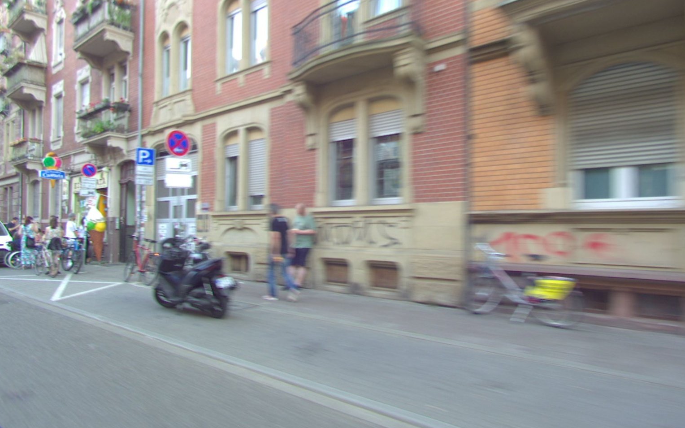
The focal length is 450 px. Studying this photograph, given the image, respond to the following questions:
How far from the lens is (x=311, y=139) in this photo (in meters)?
9.67

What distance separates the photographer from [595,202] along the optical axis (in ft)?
20.8

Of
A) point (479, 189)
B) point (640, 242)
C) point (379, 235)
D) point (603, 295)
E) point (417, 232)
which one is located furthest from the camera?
point (379, 235)

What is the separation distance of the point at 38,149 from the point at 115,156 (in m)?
9.69

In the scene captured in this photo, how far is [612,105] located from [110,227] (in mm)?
16408

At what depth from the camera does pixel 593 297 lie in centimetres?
620

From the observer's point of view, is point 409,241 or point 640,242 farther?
point 409,241

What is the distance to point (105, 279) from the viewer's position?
12.3 m

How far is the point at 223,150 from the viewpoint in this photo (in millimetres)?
12345

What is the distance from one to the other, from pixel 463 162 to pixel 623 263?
274 centimetres

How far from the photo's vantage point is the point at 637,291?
5848 millimetres

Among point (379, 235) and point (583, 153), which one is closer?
point (583, 153)

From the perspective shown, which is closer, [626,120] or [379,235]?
[626,120]

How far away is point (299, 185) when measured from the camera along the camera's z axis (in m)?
9.95

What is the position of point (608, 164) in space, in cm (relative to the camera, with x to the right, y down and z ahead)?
(372, -67, 617)

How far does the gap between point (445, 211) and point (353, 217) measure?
78.7 inches

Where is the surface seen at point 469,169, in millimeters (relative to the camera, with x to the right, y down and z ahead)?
(2117, -717, 7377)

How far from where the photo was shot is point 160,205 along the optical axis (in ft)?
50.3

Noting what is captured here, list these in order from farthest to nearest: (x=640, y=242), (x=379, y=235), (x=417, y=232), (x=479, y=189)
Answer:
(x=379, y=235), (x=417, y=232), (x=479, y=189), (x=640, y=242)

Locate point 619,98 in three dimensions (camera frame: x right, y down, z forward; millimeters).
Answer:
(3826, -1554, 6093)

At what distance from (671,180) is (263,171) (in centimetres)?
843

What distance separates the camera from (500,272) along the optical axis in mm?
6430

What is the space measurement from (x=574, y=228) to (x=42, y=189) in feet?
78.5
